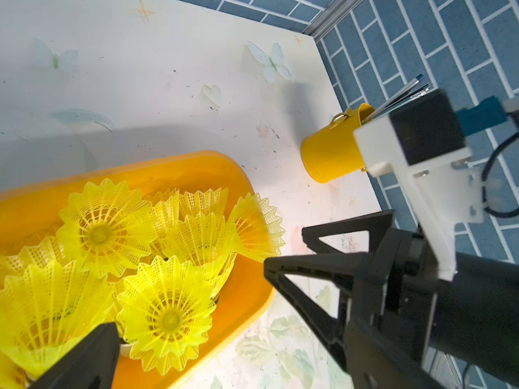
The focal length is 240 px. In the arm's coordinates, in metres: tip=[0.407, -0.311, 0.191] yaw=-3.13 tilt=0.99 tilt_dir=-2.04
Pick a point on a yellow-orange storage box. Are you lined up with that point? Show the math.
Yellow-orange storage box: at (5, 203)
Spot straight below the gripper: (145, 308)
Gap right in the picture ≈ -0.094 m
Gap up in the picture ≈ 0.061 m
Picture right, in the arm's axes = (cos(yaw), sin(yaw)) = (cos(-3.13), sin(-3.13)) = (-1.000, -0.012)
Picture up, in the arm's axes = (-sin(yaw), cos(yaw)) = (0.012, -1.000)
Move = gap right × picture right + gap up × picture up = -0.094 × (-1.000, -0.012) + 0.061 × (0.012, -1.000) = (0.095, -0.060) m
Goal = tip + move = (0.407, -0.311) + (0.095, -0.060) = (0.502, -0.371) m
Length of the move = √(0.095² + (-0.060)²) = 0.112 m
Lined up (within 0.02 m)? 0.112 ≥ 0.02, so no
